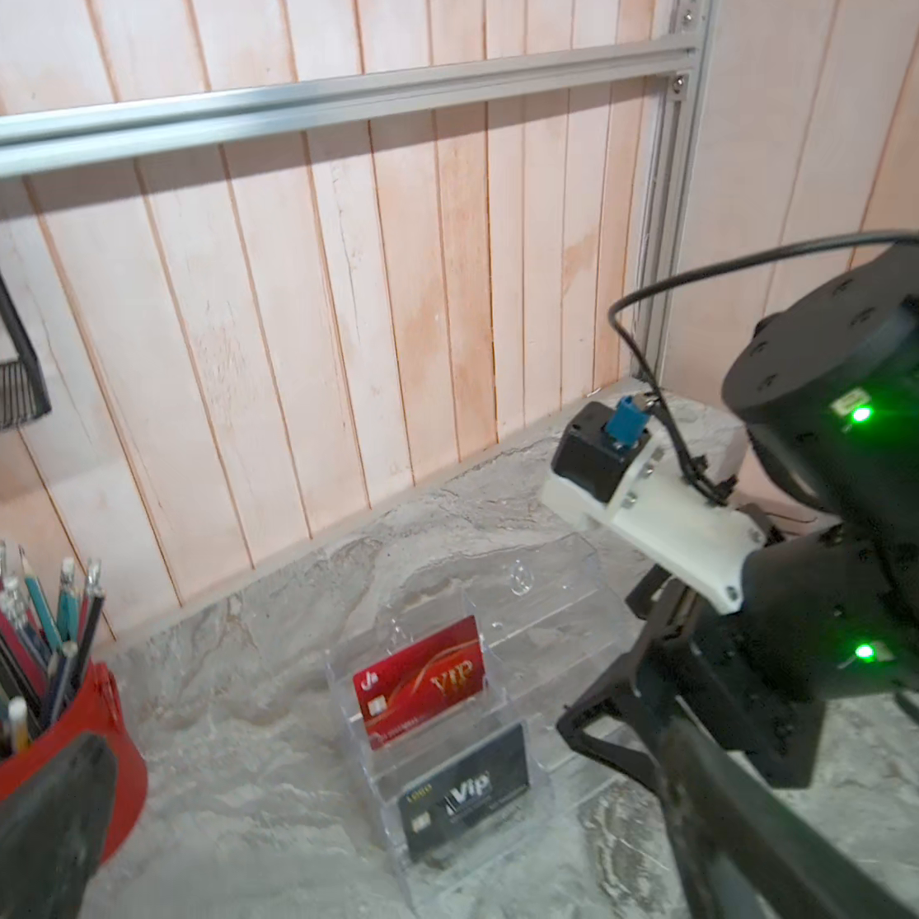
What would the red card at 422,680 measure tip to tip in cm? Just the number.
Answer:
8.2
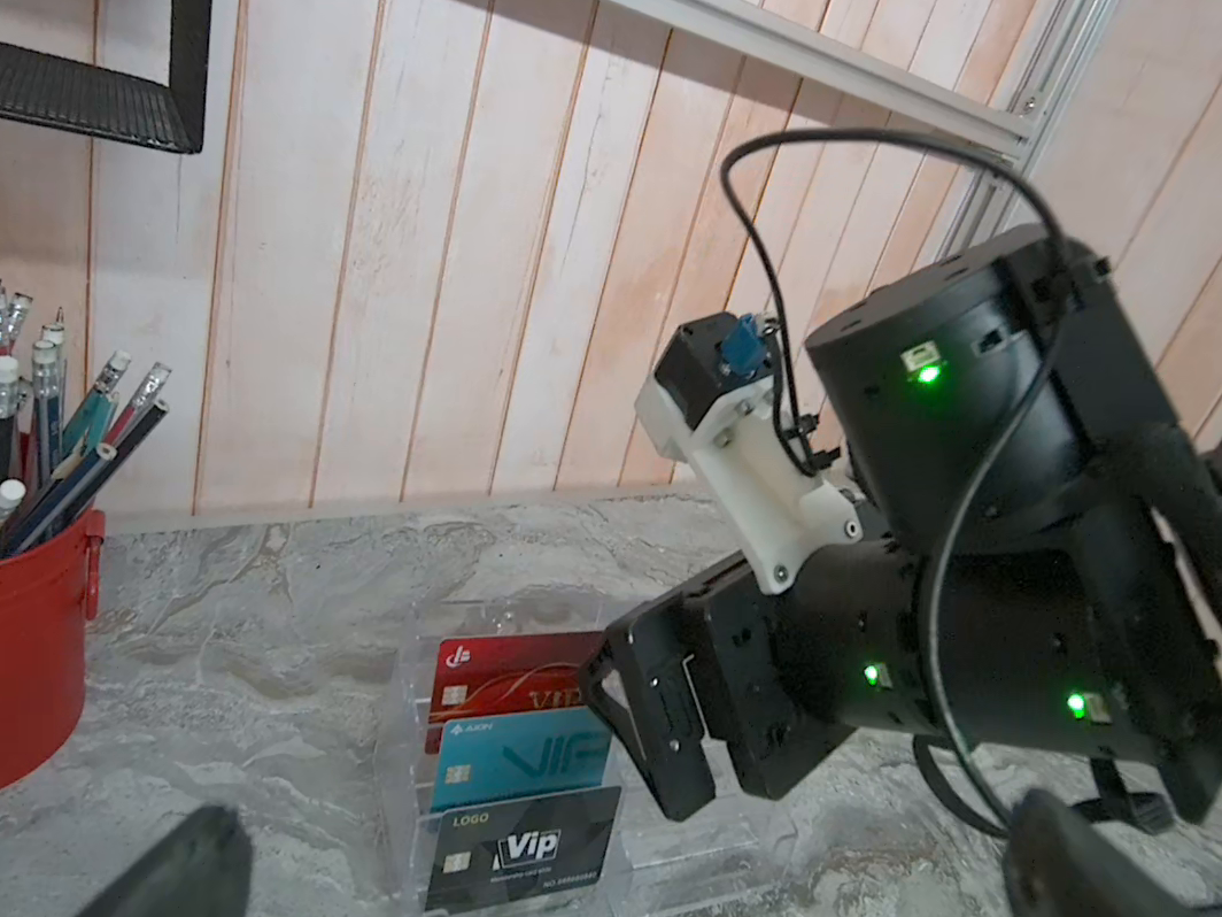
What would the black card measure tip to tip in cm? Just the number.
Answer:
8.2
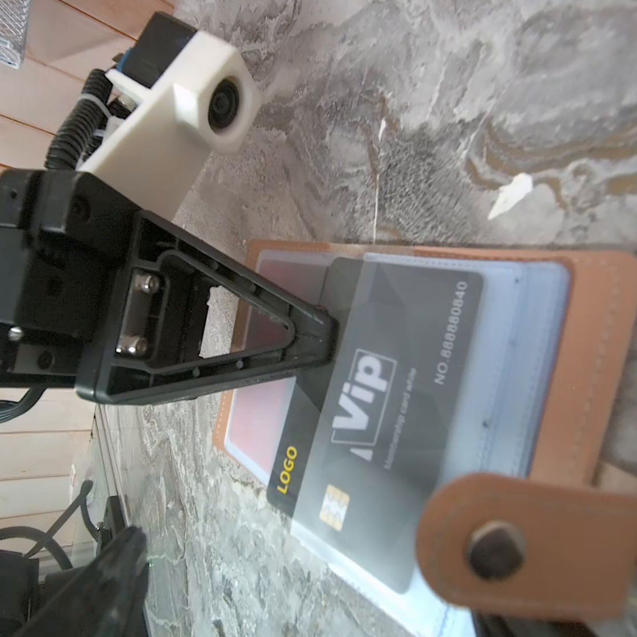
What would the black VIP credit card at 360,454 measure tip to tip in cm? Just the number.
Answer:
9.0
